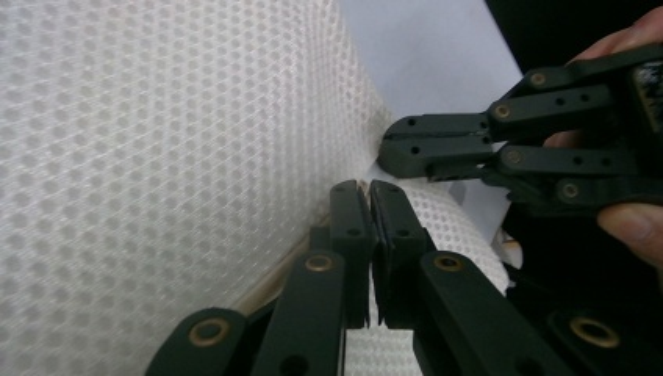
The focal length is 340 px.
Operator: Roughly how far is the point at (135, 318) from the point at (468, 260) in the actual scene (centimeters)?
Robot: ~7.3 centimeters
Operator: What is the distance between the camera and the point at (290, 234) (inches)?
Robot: ~3.4 inches
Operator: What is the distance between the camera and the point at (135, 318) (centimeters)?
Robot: ~7.4 centimeters
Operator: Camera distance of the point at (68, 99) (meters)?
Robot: ~0.075 meters
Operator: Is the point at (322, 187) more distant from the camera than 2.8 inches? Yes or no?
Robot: Yes
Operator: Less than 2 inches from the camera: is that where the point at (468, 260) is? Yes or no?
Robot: No
